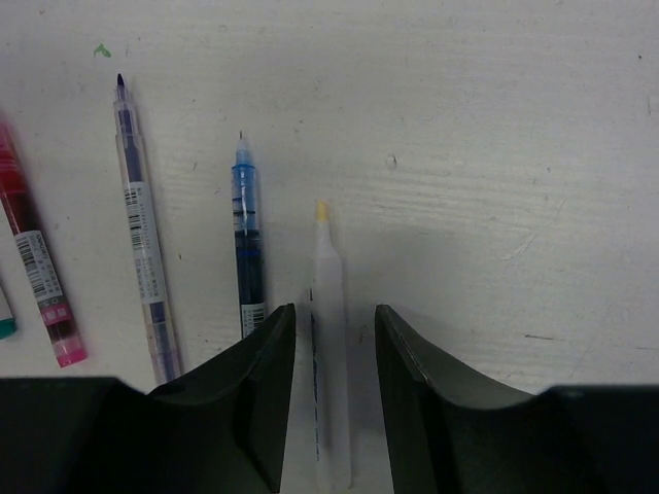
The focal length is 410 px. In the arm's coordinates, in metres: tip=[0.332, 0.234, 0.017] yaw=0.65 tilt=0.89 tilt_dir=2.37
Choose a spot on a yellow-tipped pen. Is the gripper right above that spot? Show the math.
Yellow-tipped pen: pixel (327, 268)
Going straight down, the gripper lands at: (337, 300)
Gap right in the picture ≈ -0.003 m
Gap up in the picture ≈ 0.012 m
Picture right, in the arm's axes = (cos(yaw), sin(yaw)) = (cos(0.65), sin(0.65)) = (0.796, 0.605)
Picture up, in the arm's axes = (-sin(yaw), cos(yaw)) = (-0.605, 0.796)
Move = gap right · picture right + gap up · picture up = -0.003 · (0.796, 0.605) + 0.012 · (-0.605, 0.796) = (-0.010, 0.008) m
Target = tip + move = (0.332, 0.234) + (-0.010, 0.008) = (0.322, 0.242) m
Distance to move = √((-0.010)² + 0.008²) = 0.013 m
Lined up (within 0.02 m)? 0.013 < 0.02, so yes
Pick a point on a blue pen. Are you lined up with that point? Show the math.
Blue pen: pixel (245, 237)
Going straight down, the gripper lands at: (337, 300)
Gap right in the picture ≈ -0.033 m
Gap up in the picture ≈ 0.024 m
Picture right, in the arm's axes = (cos(yaw), sin(yaw)) = (cos(0.65), sin(0.65)) = (0.796, 0.605)
Picture up, in the arm's axes = (-sin(yaw), cos(yaw)) = (-0.605, 0.796)
Move = gap right · picture right + gap up · picture up = -0.033 · (0.796, 0.605) + 0.024 · (-0.605, 0.796) = (-0.041, -0.001) m
Target = tip + move = (0.332, 0.234) + (-0.041, -0.001) = (0.291, 0.233) m
Distance to move = √((-0.041)² + (-0.001)²) = 0.041 m
Lined up (within 0.02 m)? 0.041 ≥ 0.02, so no
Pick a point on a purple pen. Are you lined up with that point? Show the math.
Purple pen: pixel (139, 226)
Going straight down, the gripper lands at: (337, 300)
Gap right in the picture ≈ -0.077 m
Gap up in the picture ≈ 0.029 m
Picture right, in the arm's axes = (cos(yaw), sin(yaw)) = (cos(0.65), sin(0.65)) = (0.796, 0.605)
Picture up, in the arm's axes = (-sin(yaw), cos(yaw)) = (-0.605, 0.796)
Move = gap right · picture right + gap up · picture up = -0.077 · (0.796, 0.605) + 0.029 · (-0.605, 0.796) = (-0.079, -0.024) m
Target = tip + move = (0.332, 0.234) + (-0.079, -0.024) = (0.253, 0.210) m
Distance to move = √((-0.079)² + (-0.024)²) = 0.083 m
Lined up (within 0.02 m)? 0.083 ≥ 0.02, so no
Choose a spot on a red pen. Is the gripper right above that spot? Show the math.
Red pen: pixel (31, 257)
Going straight down, the gripper lands at: (337, 300)
Gap right in the picture ≈ -0.128 m
Gap up in the picture ≈ 0.016 m
Picture right, in the arm's axes = (cos(yaw), sin(yaw)) = (cos(0.65), sin(0.65)) = (0.796, 0.605)
Picture up, in the arm's axes = (-sin(yaw), cos(yaw)) = (-0.605, 0.796)
Move = gap right · picture right + gap up · picture up = -0.128 · (0.796, 0.605) + 0.016 · (-0.605, 0.796) = (-0.112, -0.065) m
Target = tip + move = (0.332, 0.234) + (-0.112, -0.065) = (0.220, 0.169) m
Distance to move = √((-0.112)² + (-0.065)²) = 0.129 m
Lined up (within 0.02 m)? 0.129 ≥ 0.02, so no
